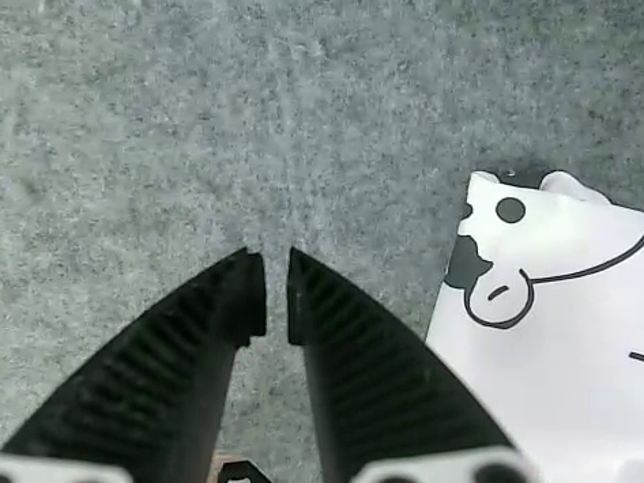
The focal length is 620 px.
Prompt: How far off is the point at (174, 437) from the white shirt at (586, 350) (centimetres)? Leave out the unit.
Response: 20.5

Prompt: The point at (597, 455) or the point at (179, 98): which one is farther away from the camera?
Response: point at (597, 455)

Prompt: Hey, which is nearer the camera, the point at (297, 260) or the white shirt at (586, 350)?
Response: point at (297, 260)

